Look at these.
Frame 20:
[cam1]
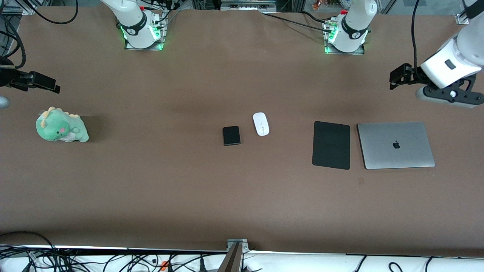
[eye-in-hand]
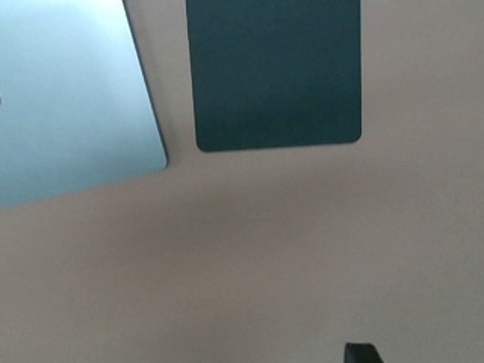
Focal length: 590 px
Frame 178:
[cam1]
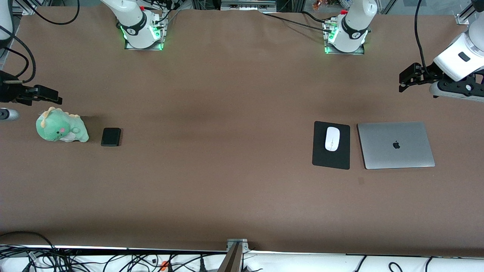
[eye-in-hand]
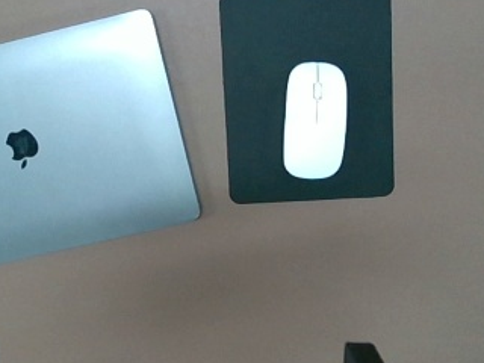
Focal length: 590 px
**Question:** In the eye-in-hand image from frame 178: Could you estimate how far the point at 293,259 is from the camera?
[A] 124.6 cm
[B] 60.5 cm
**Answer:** B

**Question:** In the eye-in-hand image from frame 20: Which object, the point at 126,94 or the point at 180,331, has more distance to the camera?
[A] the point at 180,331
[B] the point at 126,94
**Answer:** A

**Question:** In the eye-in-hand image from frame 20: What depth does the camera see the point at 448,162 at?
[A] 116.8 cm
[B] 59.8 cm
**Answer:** B

